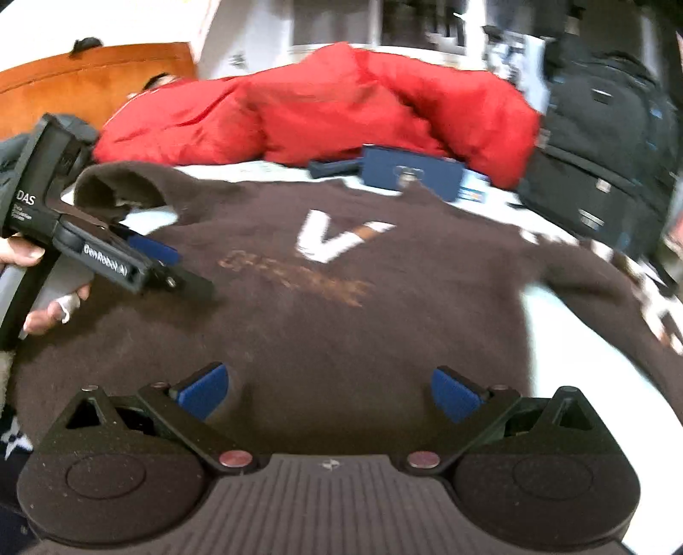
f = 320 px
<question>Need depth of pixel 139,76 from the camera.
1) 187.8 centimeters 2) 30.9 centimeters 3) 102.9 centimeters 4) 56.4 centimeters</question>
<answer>3</answer>
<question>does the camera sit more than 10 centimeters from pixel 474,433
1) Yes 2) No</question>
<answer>2</answer>
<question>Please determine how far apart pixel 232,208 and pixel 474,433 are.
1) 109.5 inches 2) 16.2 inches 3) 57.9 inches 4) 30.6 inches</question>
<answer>2</answer>
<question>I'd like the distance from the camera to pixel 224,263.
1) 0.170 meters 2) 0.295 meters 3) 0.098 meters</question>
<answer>2</answer>
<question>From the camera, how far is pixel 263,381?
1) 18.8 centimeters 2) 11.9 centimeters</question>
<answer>1</answer>
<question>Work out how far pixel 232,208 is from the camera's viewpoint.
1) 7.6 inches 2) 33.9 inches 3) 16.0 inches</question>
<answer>3</answer>
